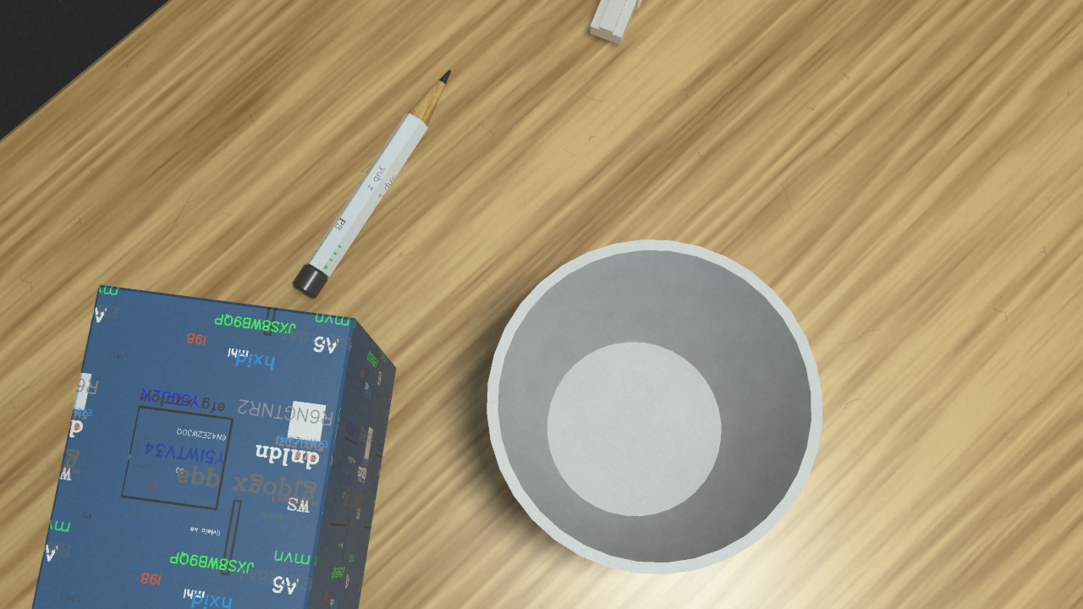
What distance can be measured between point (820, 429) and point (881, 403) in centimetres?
8.9

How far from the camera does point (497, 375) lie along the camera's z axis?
0.329m

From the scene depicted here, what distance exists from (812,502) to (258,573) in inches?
7.34

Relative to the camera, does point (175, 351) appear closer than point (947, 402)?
Yes

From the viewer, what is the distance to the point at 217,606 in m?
0.303

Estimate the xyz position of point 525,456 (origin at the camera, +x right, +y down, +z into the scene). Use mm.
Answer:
(-5, 44, 352)

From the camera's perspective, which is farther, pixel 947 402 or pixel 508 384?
pixel 947 402

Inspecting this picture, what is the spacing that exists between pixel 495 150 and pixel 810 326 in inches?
4.89

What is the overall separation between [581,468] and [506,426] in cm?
7.0

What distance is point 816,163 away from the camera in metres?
0.422

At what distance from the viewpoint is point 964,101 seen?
16.80 inches

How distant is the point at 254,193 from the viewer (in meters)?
0.420

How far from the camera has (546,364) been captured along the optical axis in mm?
378

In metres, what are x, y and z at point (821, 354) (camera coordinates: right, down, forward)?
(0.094, 0.017, 0.409)

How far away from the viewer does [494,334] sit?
0.411m

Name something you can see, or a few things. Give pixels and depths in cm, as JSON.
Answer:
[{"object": "pencil", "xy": [367, 194], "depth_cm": 41.1}]

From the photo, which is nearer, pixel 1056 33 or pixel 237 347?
pixel 237 347

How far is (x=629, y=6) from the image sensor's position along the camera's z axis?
0.423 meters
